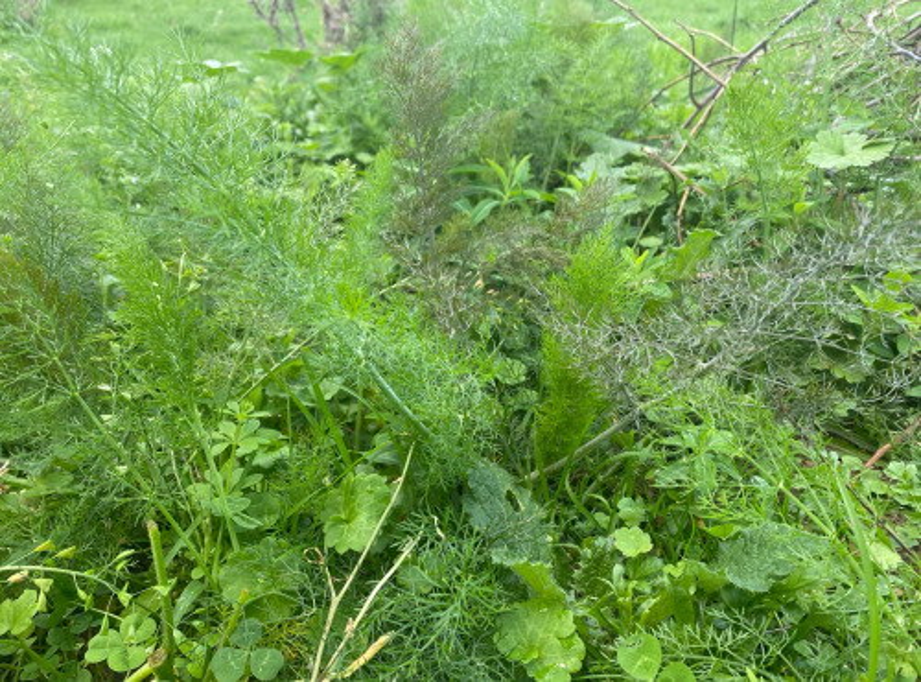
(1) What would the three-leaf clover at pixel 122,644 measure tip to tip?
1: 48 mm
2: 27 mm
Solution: 1
